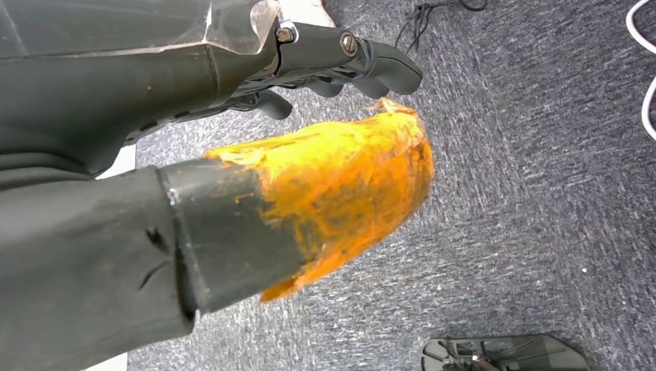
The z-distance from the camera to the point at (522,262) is 51.7 cm.
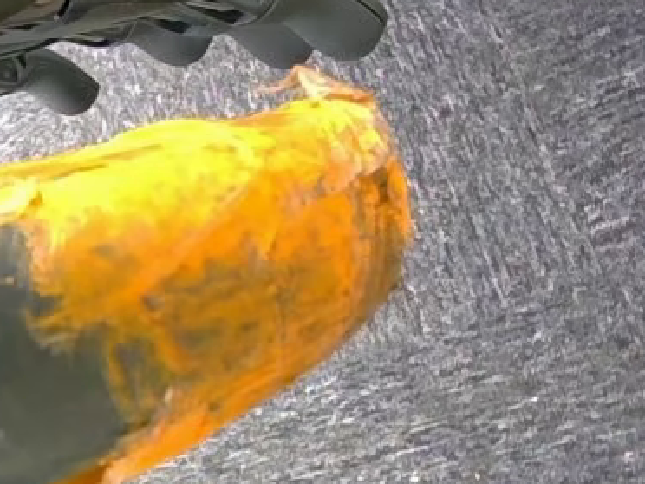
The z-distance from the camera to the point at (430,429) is 61.2 cm.
